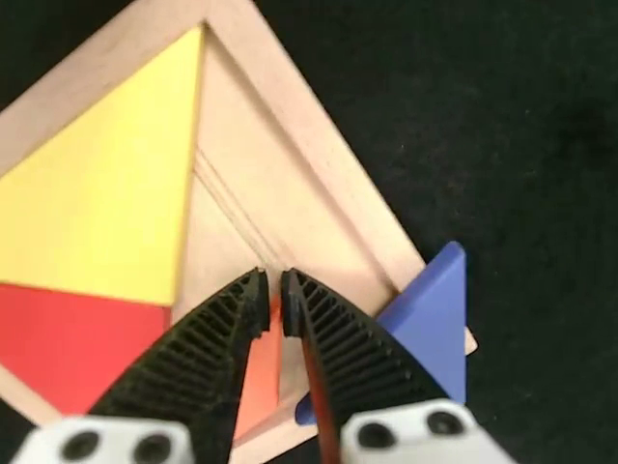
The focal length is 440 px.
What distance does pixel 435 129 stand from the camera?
113mm

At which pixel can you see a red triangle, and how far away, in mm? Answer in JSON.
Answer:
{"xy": [68, 349], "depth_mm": 125}

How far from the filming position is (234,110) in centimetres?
10.7

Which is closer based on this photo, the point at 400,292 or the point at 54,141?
the point at 54,141

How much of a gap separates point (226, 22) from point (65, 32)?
1.48 inches

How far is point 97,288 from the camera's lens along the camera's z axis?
0.118m

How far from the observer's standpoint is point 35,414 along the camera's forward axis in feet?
0.434

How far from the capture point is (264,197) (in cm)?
11.5

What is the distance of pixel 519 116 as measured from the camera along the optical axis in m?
0.113

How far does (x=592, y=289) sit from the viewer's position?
13.1 centimetres

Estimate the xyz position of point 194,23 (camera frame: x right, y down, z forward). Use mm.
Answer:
(-24, -44, 96)

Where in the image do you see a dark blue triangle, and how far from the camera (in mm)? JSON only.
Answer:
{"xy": [435, 309], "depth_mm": 119}

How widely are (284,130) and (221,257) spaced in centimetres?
3.9

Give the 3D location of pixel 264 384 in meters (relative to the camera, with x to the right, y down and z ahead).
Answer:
(-0.012, 0.048, 0.134)

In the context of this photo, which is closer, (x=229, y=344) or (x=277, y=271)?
(x=229, y=344)

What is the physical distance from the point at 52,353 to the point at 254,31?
0.103 m

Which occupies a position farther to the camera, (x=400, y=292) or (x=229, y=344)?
(x=400, y=292)

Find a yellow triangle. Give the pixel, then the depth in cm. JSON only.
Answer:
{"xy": [107, 193], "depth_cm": 10.9}

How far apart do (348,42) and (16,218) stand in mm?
93

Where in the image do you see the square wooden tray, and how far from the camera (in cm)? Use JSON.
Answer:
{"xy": [333, 169], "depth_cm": 11.2}

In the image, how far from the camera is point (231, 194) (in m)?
0.115
